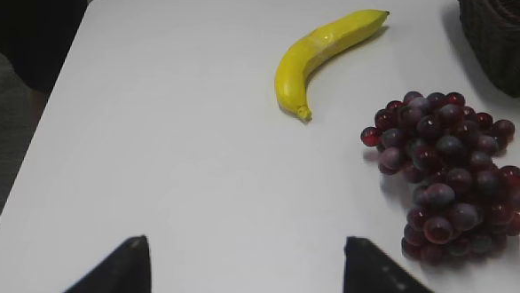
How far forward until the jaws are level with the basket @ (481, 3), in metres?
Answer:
0.295 metres
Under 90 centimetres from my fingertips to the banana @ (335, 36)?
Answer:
yes
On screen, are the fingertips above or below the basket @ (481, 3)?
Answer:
below
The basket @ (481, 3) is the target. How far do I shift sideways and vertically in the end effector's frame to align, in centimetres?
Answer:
right 20.3 centimetres, then up 6.1 centimetres
